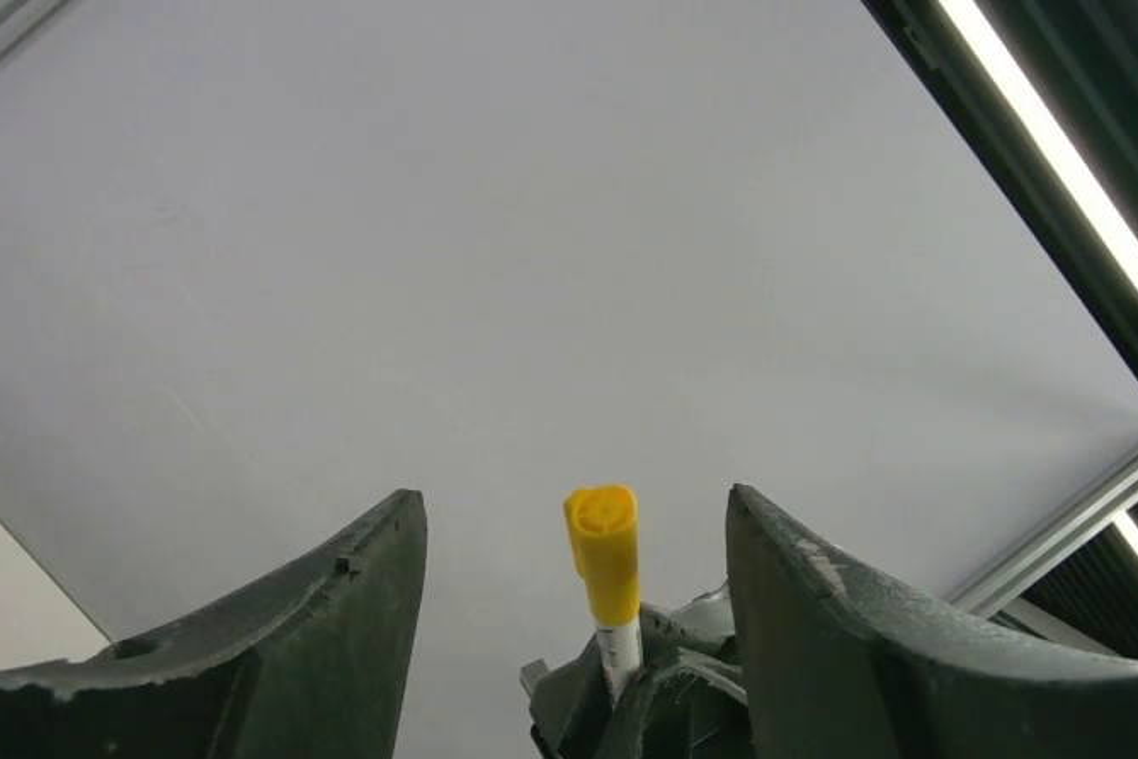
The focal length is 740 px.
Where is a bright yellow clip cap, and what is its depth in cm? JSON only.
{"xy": [599, 509], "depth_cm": 12.9}
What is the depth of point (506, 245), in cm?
70.7
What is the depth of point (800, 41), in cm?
69.2
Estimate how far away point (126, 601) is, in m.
0.73
